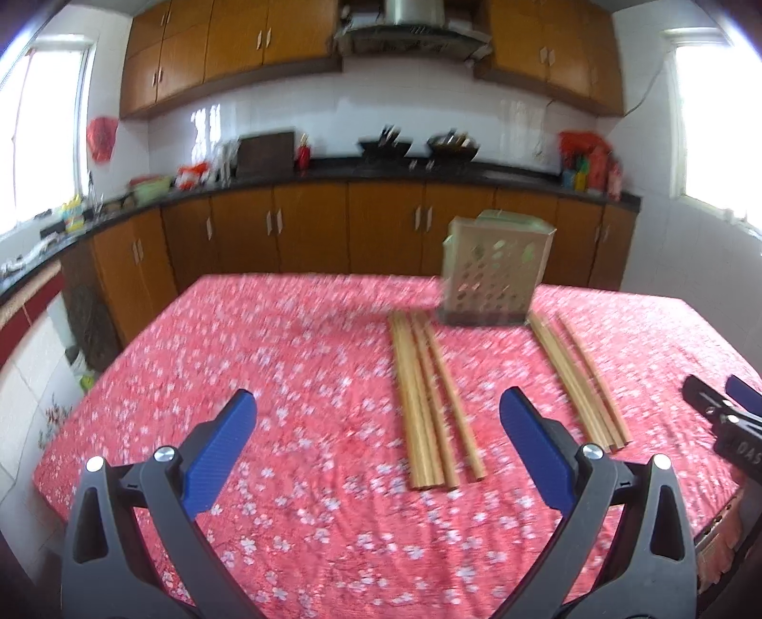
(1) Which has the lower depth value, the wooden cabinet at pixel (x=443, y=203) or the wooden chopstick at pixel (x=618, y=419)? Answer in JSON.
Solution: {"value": "wooden chopstick"}
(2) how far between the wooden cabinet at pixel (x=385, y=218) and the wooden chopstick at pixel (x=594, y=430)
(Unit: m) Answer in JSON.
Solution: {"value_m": 1.346}
